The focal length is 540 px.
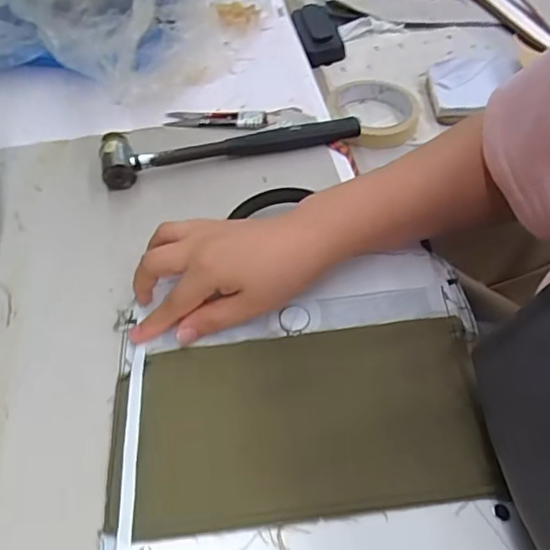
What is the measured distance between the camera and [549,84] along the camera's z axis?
1.007 ft

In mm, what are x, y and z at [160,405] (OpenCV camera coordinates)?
(-75, 86, 353)

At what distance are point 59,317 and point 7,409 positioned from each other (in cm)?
8.1

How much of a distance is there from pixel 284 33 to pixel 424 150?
1.130ft

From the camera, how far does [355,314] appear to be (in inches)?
15.15

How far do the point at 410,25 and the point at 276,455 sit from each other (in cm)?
58.5

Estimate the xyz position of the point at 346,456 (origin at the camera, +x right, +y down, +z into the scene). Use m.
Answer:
(0.042, 0.107, 0.317)

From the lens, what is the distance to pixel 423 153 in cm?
39.8

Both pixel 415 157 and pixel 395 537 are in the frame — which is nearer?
pixel 395 537

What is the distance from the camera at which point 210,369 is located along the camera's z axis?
14.46 inches

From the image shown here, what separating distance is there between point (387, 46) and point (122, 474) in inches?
22.60

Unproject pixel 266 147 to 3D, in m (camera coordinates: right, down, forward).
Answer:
(-0.008, -0.119, 0.514)

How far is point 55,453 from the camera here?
0.341m

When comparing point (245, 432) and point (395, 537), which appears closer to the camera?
point (395, 537)

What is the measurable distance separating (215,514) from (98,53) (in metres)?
0.440

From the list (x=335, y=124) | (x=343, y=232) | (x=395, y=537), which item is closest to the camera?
(x=395, y=537)

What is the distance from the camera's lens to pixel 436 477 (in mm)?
312

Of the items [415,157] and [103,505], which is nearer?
[103,505]

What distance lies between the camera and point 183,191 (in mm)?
508

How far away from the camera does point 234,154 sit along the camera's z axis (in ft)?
1.674

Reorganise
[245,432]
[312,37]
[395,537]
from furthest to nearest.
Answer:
1. [312,37]
2. [245,432]
3. [395,537]

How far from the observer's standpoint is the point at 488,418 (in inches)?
11.14

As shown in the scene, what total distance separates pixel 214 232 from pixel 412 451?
19.1 centimetres
